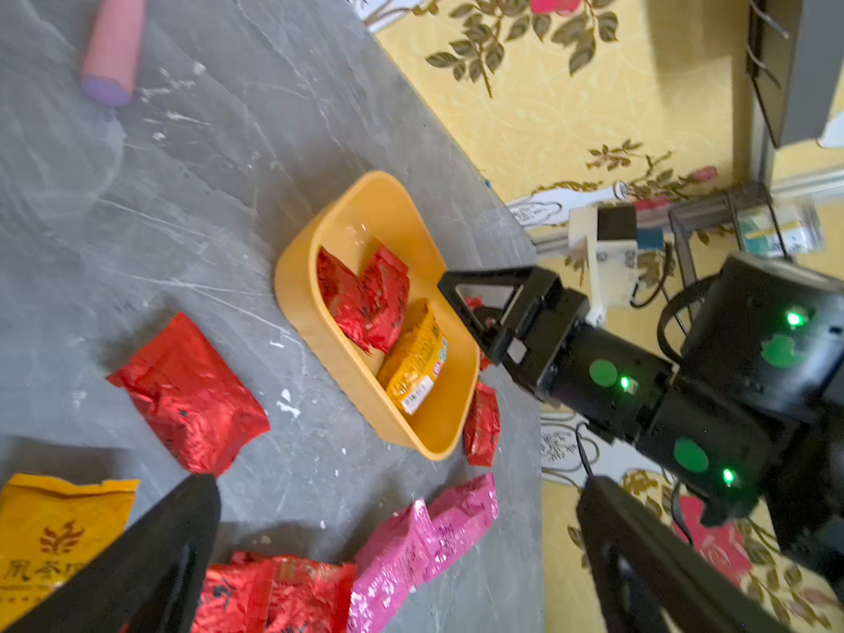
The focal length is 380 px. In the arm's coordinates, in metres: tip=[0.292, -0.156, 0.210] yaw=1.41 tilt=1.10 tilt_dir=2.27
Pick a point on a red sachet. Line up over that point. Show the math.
Red sachet: pixel (204, 414)
Where the gripper would land: (107, 439)
Offset right in the picture ≈ 0.038 m
Offset up in the picture ≈ 0.012 m
Picture right, in the arm's axes = (cos(yaw), sin(yaw)) = (cos(1.41), sin(1.41)) = (0.160, 0.987)
Picture up, in the arm's axes = (-sin(yaw), cos(yaw)) = (-0.987, 0.160)
Move = offset right × picture right + offset up × picture up = 0.038 × (0.160, 0.987) + 0.012 × (-0.987, 0.160) = (-0.006, 0.039) m
Target = tip + move = (0.292, -0.156) + (-0.006, 0.039) = (0.286, -0.117) m
Length of the move = √((-0.006)² + 0.039²) = 0.039 m
Lined up before the move (within 0.02 m)? 0.039 ≥ 0.02, so no
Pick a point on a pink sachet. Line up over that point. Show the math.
Pink sachet: pixel (417, 543)
Where the gripper would land: (107, 439)
Offset right in the picture ≈ 0.243 m
Offset up in the picture ≈ -0.100 m
Picture right, in the arm's axes = (cos(yaw), sin(yaw)) = (cos(1.41), sin(1.41)) = (0.160, 0.987)
Picture up, in the arm's axes = (-sin(yaw), cos(yaw)) = (-0.987, 0.160)
Move = offset right × picture right + offset up × picture up = 0.243 × (0.160, 0.987) + (-0.100) × (-0.987, 0.160) = (0.138, 0.224) m
Target = tip + move = (0.292, -0.156) + (0.138, 0.224) = (0.430, 0.068) m
Length of the move = √(0.138² + 0.224²) = 0.263 m
Lined up before the move (within 0.02 m)? 0.263 ≥ 0.02, so no
